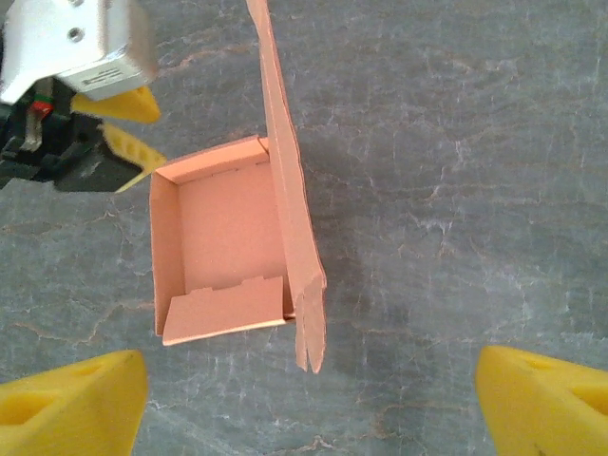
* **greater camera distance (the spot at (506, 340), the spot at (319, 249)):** The spot at (319, 249)
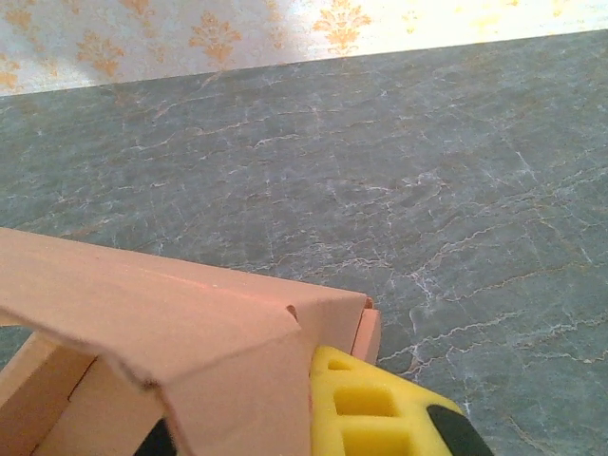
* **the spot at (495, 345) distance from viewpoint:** 18 centimetres
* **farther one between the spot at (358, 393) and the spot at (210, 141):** The spot at (210, 141)
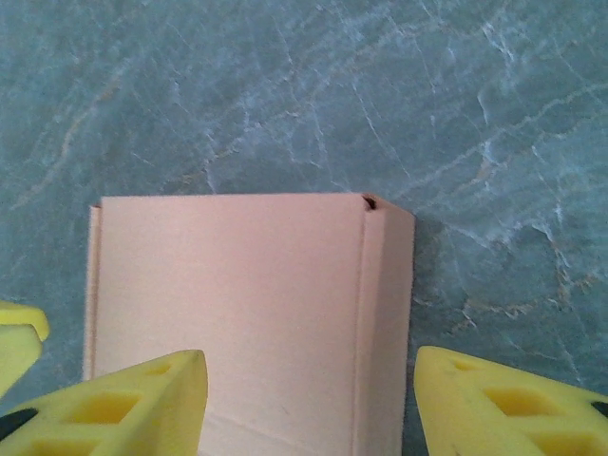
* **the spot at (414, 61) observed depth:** 15 centimetres
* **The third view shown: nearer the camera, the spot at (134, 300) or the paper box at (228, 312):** The paper box at (228, 312)
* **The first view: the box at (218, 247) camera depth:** 34 centimetres
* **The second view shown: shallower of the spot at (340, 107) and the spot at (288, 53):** The spot at (340, 107)
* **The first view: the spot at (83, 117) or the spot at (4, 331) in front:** The spot at (83, 117)
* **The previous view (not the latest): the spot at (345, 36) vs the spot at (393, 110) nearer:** The spot at (393, 110)
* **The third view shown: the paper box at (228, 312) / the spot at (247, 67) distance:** 13 centimetres
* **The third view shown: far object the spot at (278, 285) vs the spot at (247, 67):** The spot at (247, 67)
